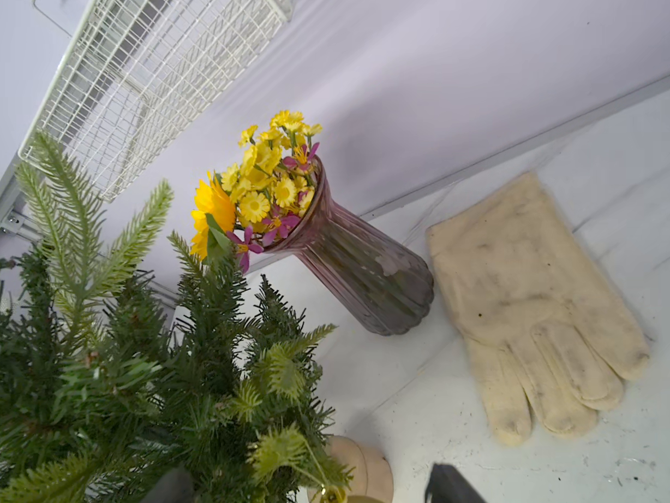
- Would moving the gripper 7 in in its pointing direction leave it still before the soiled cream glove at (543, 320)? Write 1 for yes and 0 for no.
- 1
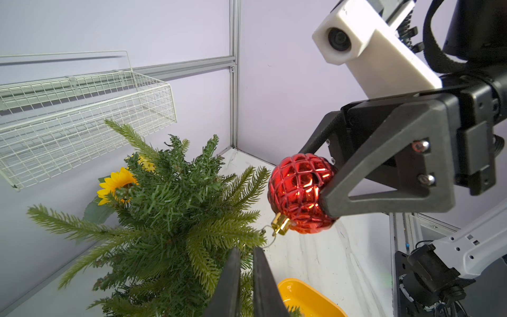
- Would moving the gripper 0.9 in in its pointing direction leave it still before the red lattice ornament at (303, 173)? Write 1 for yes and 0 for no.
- 1
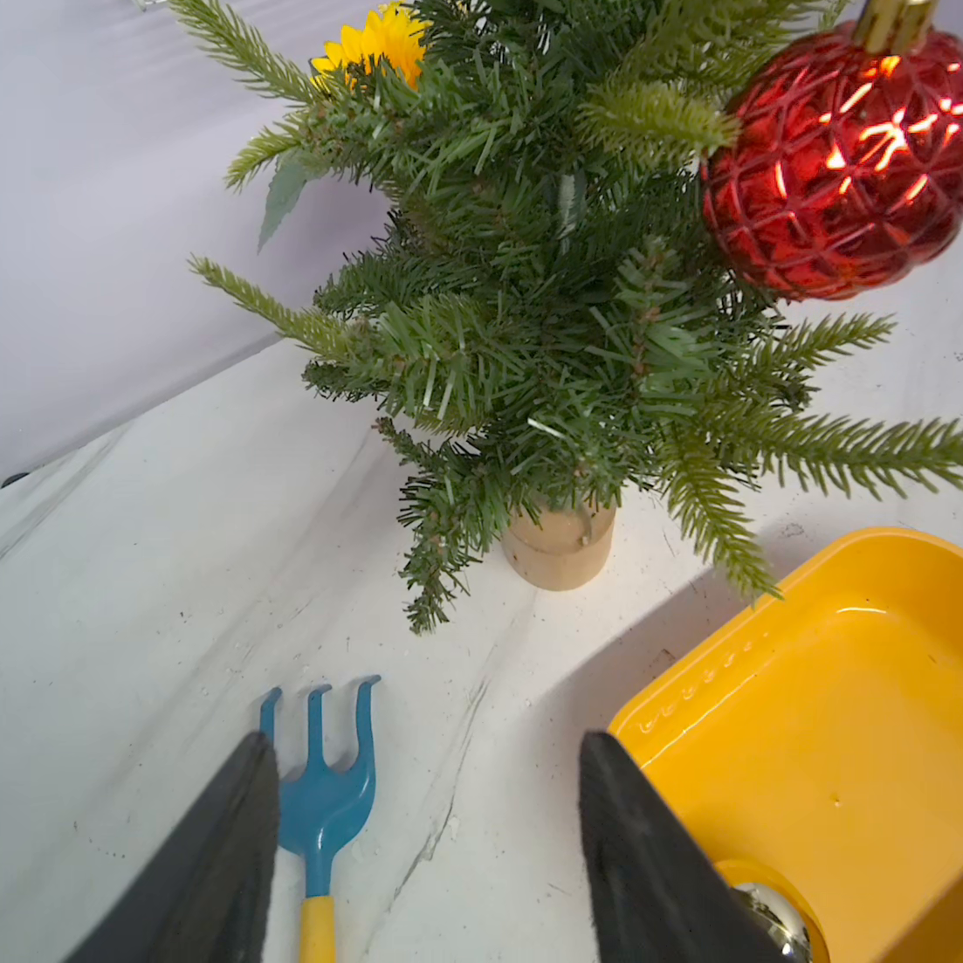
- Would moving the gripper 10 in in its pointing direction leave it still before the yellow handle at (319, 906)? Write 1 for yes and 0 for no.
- 0
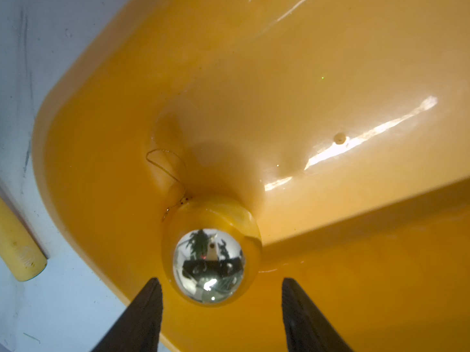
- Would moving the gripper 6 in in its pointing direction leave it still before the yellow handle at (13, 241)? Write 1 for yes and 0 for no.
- 0
